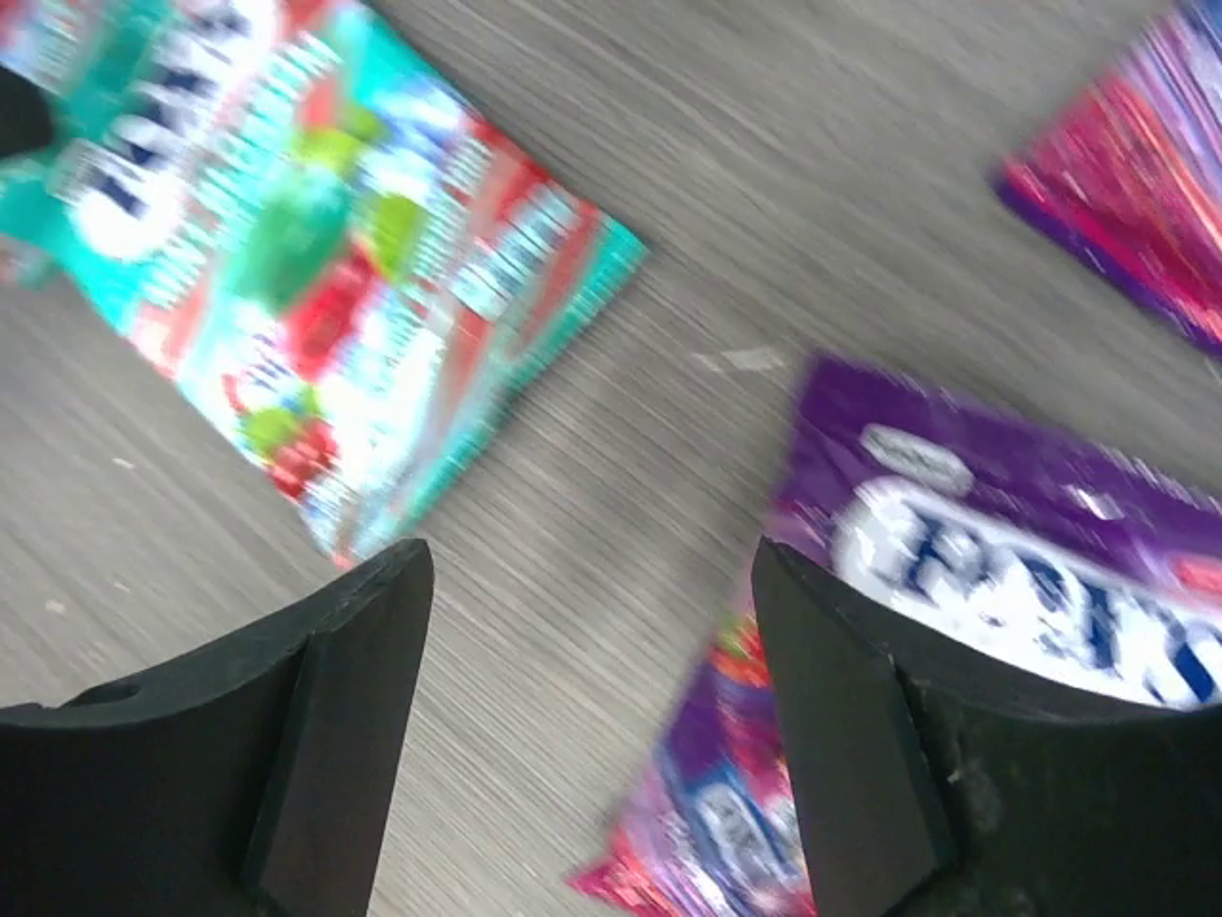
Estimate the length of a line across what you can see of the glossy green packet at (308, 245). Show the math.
Real size ≈ 15.2 cm
Edge pixels: (126, 88), (500, 411)
Apparent size = √((500 - 126)² + (411 - 88)²) = 494 px
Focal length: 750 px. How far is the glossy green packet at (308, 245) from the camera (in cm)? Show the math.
Distance from the camera = focal length × real size / apparent size = 750 × 15.2 / 494 = 23.1 cm
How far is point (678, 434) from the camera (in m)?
0.21
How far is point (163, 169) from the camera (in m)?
0.23
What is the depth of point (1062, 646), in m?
0.17
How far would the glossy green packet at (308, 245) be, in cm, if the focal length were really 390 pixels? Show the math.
Distance from the camera = focal length × real size / apparent size = 390 × 15.2 / 494 = 12.0 cm
